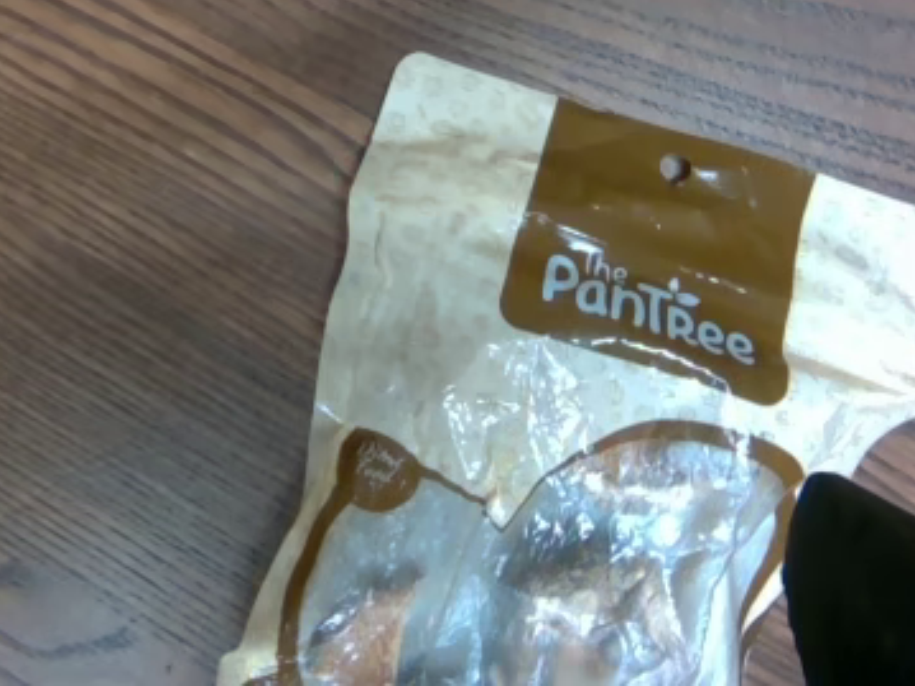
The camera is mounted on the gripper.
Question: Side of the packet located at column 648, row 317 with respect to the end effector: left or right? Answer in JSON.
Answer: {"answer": "right"}

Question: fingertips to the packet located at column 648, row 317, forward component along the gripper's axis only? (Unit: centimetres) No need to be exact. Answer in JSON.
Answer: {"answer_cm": 10}

